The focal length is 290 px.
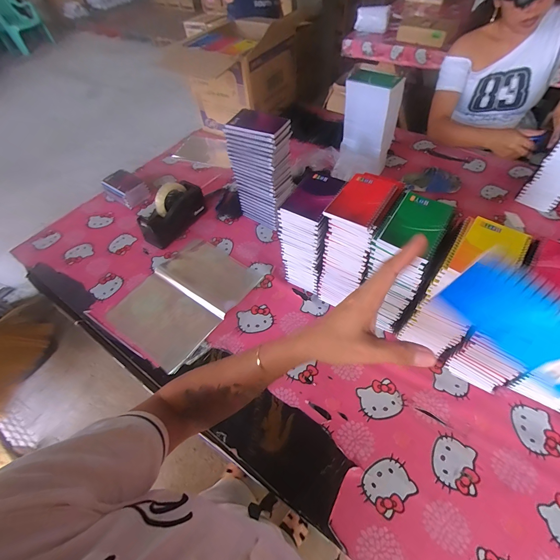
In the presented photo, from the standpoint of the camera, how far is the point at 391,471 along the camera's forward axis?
510 mm

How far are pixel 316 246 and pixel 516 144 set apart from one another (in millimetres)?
753

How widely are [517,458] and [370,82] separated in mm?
917

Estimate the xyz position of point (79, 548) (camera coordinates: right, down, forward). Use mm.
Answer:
(-132, 178, 193)

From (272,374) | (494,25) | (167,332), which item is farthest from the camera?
(494,25)

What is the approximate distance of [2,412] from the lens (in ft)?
5.031

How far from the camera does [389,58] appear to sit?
192.9 centimetres

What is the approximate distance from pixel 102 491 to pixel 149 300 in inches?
22.04

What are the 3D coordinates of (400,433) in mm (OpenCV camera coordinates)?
(225, 287, 544)

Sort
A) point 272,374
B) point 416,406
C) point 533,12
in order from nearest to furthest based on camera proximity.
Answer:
1. point 272,374
2. point 416,406
3. point 533,12

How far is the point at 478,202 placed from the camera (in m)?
0.897

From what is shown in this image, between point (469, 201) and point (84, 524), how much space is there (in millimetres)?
1082

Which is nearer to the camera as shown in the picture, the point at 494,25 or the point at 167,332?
the point at 167,332

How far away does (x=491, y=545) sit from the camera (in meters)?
0.448

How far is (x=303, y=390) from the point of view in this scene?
0.598m

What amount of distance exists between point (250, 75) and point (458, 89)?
0.733 m

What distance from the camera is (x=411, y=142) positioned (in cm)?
115.6

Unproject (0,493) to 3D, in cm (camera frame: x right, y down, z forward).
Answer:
(-18.7, 14.4, 19.6)

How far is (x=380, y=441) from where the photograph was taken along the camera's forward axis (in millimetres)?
539

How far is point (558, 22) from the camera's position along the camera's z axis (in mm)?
891

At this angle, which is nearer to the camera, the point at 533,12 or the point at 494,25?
the point at 533,12

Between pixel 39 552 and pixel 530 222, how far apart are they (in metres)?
1.152

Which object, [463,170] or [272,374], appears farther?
[463,170]
